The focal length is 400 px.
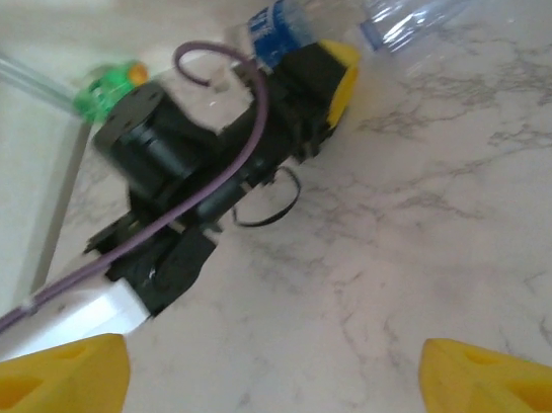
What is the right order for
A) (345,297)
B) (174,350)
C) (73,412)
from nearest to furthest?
(73,412)
(345,297)
(174,350)

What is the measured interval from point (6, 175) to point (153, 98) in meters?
0.566

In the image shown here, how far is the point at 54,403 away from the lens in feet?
0.212

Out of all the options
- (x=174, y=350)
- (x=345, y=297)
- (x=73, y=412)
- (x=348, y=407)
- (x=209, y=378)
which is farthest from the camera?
(x=174, y=350)

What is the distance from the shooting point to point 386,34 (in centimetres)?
35.7

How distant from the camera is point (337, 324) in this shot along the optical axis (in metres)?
0.329

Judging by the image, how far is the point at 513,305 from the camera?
26.1cm

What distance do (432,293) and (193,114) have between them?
1.283ft

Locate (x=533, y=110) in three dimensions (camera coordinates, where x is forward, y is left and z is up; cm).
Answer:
(29.0, -18.8, 7.0)

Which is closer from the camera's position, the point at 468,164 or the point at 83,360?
the point at 83,360

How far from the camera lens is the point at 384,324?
12.08 inches

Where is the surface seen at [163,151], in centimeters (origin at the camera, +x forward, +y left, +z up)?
(27.0, 7.6, 3.8)

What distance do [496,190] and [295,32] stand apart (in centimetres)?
25.0

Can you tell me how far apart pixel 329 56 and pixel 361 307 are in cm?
20.6

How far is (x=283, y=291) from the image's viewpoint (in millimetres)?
372

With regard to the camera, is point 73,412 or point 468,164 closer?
point 73,412

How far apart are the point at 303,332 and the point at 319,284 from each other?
43 mm

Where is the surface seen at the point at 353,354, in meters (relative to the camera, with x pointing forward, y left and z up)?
(0.314, -0.061, -0.117)

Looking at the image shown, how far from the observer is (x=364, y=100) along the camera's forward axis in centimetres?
38.3

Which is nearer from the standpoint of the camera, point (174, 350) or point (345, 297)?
point (345, 297)

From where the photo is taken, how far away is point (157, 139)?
0.872 feet

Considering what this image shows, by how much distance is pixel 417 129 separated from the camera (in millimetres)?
340

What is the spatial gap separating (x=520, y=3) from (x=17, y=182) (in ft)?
2.528
